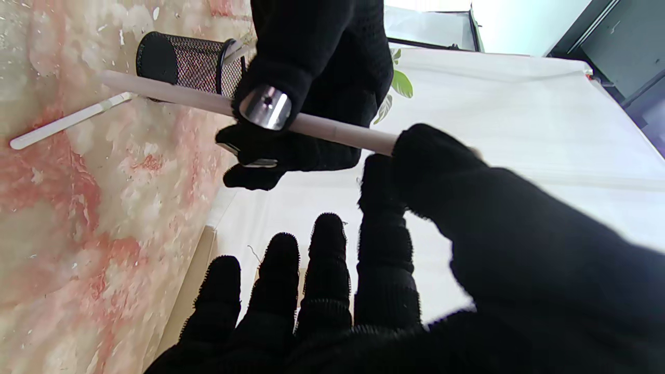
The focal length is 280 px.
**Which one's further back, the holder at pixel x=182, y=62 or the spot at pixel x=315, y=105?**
the holder at pixel x=182, y=62

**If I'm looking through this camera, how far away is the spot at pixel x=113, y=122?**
approx. 29.9 cm

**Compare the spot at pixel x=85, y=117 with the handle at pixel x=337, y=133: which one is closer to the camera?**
the handle at pixel x=337, y=133

